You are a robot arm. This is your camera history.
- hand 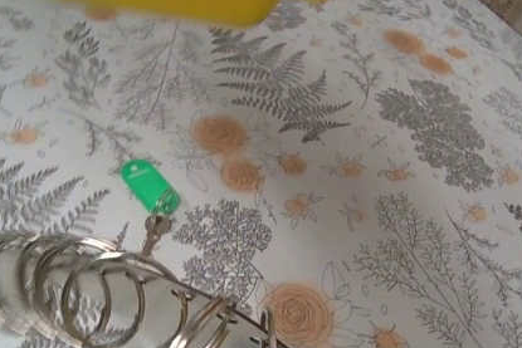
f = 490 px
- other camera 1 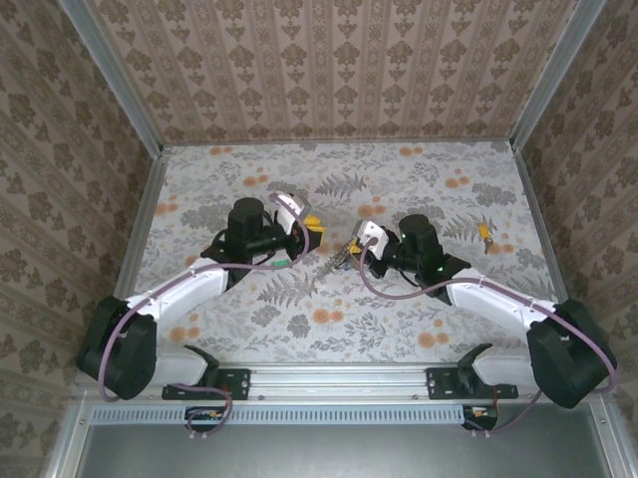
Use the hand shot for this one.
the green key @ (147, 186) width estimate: 21 mm.
